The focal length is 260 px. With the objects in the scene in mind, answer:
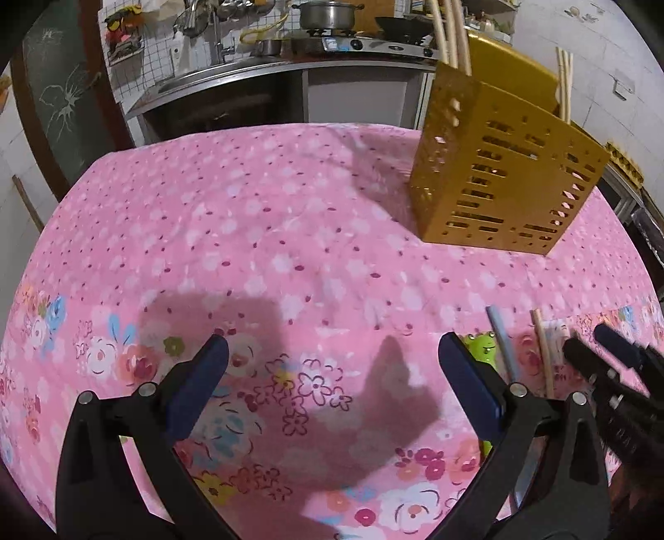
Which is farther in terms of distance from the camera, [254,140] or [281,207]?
[254,140]

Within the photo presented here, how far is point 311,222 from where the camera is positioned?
0.649ft

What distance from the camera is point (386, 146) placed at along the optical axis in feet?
0.907

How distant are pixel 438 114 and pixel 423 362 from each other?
17.1 cm

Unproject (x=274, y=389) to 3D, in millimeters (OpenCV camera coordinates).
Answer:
(-32, 68, 127)

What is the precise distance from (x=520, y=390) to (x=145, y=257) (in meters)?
0.250

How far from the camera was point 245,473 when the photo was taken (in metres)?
0.096

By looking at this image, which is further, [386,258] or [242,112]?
[242,112]

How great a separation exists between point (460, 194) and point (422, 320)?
0.089m

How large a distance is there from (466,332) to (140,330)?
221 mm

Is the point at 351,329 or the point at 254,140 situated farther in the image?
the point at 254,140

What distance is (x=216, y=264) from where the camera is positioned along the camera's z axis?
17.2cm

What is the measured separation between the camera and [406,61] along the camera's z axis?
0.829 metres

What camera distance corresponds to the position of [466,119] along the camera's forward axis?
0.115 metres

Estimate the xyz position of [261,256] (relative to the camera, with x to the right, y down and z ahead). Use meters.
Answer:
(-0.050, -0.006, 0.177)

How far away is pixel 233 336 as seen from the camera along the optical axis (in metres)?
0.142

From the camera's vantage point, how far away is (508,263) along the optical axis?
185 millimetres

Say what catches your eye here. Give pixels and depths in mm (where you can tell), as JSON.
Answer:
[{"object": "yellow slotted utensil holder", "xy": [502, 178], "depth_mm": 139}, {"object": "pot", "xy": [325, 16]}, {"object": "dark door", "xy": [62, 96]}, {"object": "pink flowered tablecloth", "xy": [257, 232], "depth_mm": 190}, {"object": "sink", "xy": [195, 77], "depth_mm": 688}]
